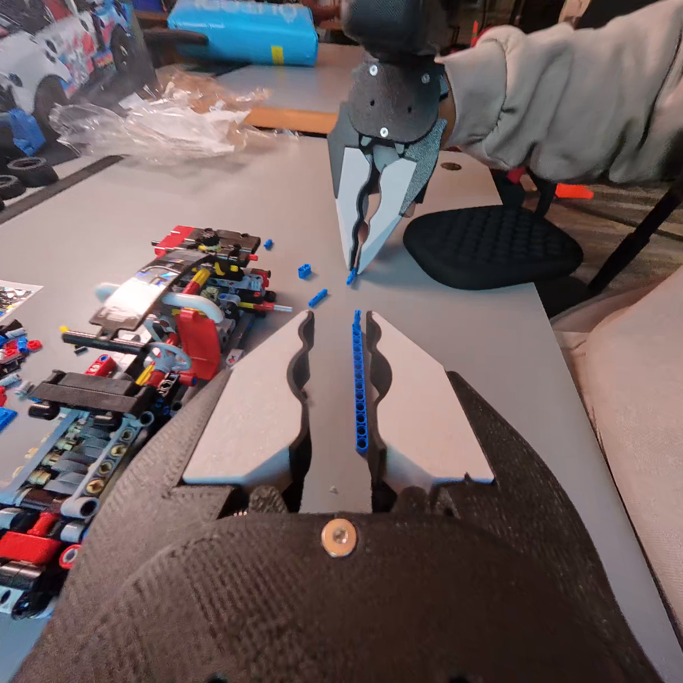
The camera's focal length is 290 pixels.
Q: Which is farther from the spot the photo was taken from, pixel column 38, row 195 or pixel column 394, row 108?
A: Pixel column 38, row 195.
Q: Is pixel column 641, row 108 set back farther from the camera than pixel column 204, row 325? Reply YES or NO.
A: YES.
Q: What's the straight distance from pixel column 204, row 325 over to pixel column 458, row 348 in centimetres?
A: Approximately 18.8 cm.
